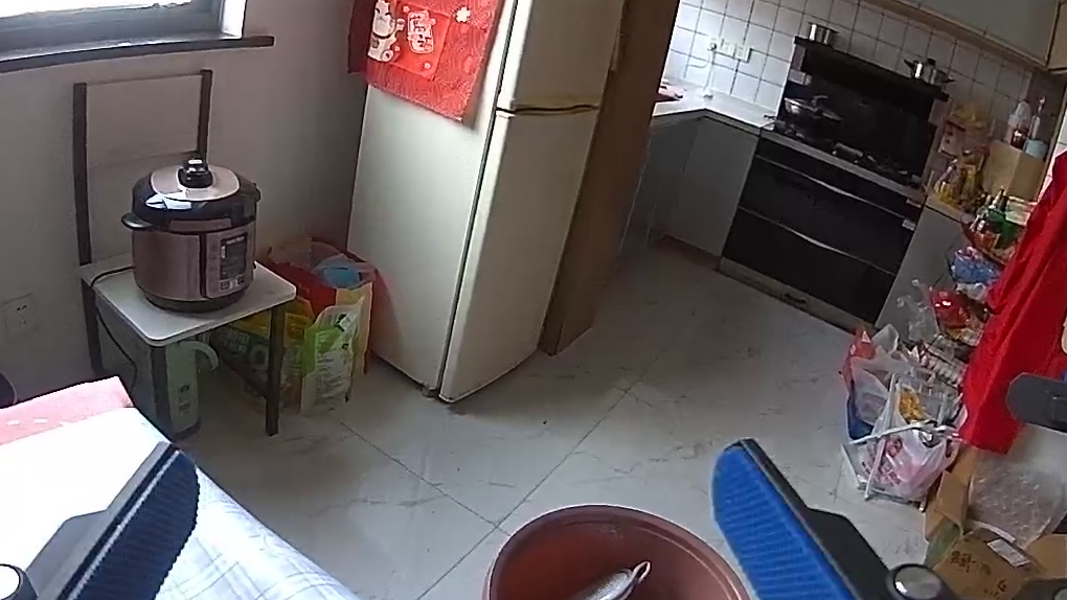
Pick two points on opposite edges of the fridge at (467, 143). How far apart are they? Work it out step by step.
Actual size ≈ 63.8 cm
Edges: (364, 117), (583, 173)
Apparent size = √((583 − 364)² + (173 − 117)²) = 226 px
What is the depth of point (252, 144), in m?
1.64
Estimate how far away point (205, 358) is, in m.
1.49
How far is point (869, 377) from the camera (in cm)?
200.6
